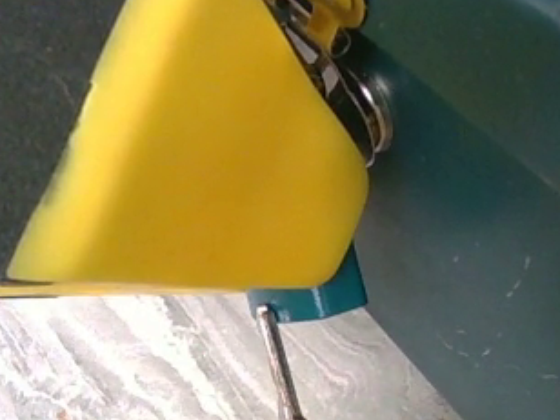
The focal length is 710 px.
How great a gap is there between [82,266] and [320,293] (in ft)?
0.16

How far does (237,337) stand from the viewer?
0.528 ft

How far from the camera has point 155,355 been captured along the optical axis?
0.539 feet

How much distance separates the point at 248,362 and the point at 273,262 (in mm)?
84

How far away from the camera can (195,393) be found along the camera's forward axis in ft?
0.52

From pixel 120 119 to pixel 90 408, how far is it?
12.1cm

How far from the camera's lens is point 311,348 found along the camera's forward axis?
15.5cm

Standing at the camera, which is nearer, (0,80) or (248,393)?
(0,80)

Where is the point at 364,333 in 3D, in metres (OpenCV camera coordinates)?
(0.018, 0.027, 0.153)

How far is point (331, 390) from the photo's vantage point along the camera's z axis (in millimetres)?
150

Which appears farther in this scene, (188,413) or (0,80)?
(188,413)

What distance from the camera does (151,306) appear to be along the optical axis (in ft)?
0.56

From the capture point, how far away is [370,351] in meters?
0.15

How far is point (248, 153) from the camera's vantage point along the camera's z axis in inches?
2.76

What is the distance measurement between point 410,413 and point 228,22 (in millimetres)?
103

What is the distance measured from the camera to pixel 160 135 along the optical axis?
61 mm

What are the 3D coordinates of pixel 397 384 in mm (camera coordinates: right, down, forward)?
(24, 36, 147)

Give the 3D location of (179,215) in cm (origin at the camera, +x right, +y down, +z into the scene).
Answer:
(-0.9, 0.1, 6.5)
